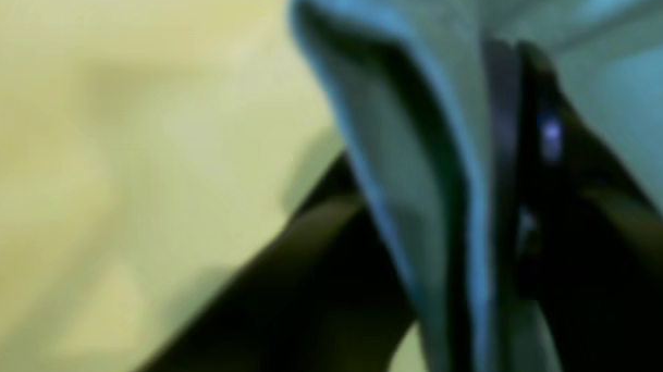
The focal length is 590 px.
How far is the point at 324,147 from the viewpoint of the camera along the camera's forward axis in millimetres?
153

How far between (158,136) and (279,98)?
29mm

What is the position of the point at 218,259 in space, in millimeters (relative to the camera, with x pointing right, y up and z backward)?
(-25, -17, -149)

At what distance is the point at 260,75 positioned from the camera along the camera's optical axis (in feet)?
0.510

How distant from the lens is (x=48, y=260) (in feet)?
0.492

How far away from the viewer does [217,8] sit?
0.517ft

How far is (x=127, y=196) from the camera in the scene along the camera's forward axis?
152 millimetres

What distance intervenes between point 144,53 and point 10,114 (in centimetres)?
3.1

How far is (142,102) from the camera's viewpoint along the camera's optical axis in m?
0.154

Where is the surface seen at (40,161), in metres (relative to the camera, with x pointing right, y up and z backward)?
(-0.063, 0.006, -0.152)

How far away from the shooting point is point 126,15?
156mm

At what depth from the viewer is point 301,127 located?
0.153m

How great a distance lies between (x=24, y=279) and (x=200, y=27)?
68 millimetres

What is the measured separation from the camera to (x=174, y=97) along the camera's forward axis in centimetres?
15.4

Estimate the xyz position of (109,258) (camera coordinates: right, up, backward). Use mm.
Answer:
(-47, -16, -150)
